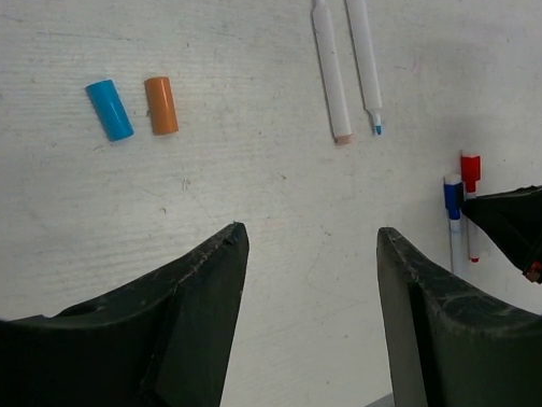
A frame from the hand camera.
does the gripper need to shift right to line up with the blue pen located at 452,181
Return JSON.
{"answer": true}
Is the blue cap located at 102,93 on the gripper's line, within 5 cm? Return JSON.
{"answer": false}
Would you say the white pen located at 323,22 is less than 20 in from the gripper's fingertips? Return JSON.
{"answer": true}
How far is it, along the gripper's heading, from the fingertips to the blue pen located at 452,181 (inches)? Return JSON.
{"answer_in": 6.5}
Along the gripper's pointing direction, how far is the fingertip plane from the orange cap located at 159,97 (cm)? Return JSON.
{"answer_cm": 10.1}
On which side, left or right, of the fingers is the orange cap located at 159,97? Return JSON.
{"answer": "left"}
